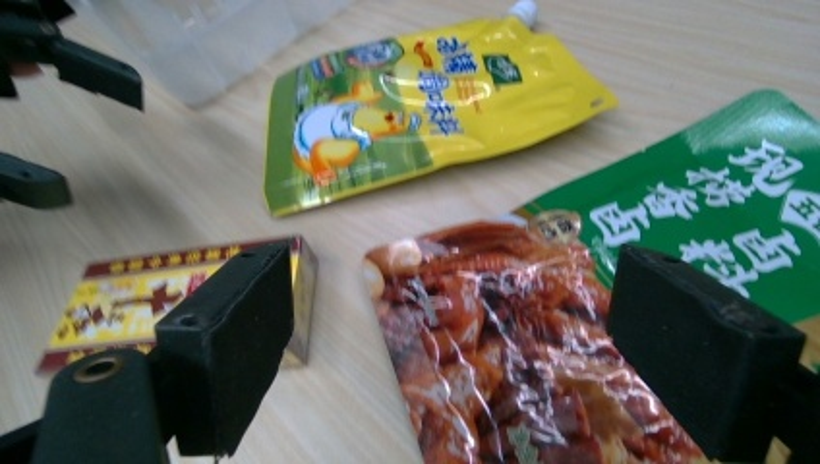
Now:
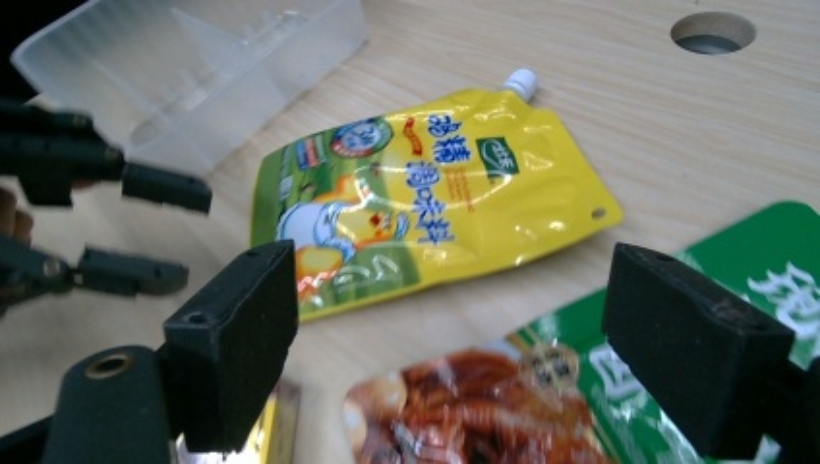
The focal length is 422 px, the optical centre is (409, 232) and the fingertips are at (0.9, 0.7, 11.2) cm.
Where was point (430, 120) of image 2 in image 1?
[438, 42]
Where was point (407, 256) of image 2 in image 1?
[419, 145]
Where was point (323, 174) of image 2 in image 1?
[339, 82]
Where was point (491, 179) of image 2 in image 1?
[497, 85]
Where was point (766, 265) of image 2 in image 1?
[745, 145]
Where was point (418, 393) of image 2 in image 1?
[432, 254]
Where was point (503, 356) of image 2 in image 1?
[510, 225]
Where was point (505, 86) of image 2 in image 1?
[510, 12]
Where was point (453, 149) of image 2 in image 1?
[461, 63]
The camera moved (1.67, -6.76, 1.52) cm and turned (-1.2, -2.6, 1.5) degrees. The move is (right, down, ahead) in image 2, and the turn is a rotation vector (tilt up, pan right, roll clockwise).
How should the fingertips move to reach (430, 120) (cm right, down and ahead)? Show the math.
Match in image 1: (438, 42)
Lens distortion: small
Without the rotation = (438, 42) rotated by (1.2, 2.6, -1.5) degrees = (453, 30)
Disparity in y = 30 - 120 = -90 px
Pixels from centre = 30 - 232 = -202 px
Depth = (focal length * move down - pixels from centre * move ahead) / disparity = (422 * (-6.76) - (-202) * 1.52) / (-90) = (-2852.72 - (-307.04)) / (-90) = -2545.68 / (-90) = 28.3 cm
Right of the camera = (x - centre x) * depth / focal length = (430 - 409) * 28.3 / 422 = 1.4 cm
Down from the camera = (y - centre y) * depth / focal length = (120 - 232) * 28.3 / 422 = -7.5 cm
Offset = (right, down, depth) - fingertips = (1.4, -7.5, 28.3) - (0.9, 0.7, 11.2) = (0.5, -8.2, 17.1) cm
Would the fingertips close on that exact spot? no
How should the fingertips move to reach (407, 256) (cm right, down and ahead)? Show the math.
Match in image 1: (419, 145)
Lens distortion: small
Without the rotation = (419, 145) rotated by (1.2, 2.6, -1.5) degrees = (436, 135)
Disparity in y = 135 - 256 = -121 px
Pixels from centre = 135 - 232 = -97 px
Depth = (focal length * move down - pixels from centre * move ahead) / disparity = (422 * (-6.76) - (-97) * 1.52) / (-121) = (-2852.72 - (-147.44)) / (-121) = -2705.28 / (-121) = 22.4 cm
Right of the camera = (x - centre x) * depth / focal length = (407 - 409) * 22.4 / 422 = -0.1 cm
Down from the camera = (y - centre y) * depth / focal length = (256 - 232) * 22.4 / 422 = 1.3 cm
Offset = (right, down, depth) - fingertips = (-0.1, 1.3, 22.4) - (0.9, 0.7, 11.2) = (-1.0, 0.6, 11.2) cm
Would the fingertips close on that exact spot? no
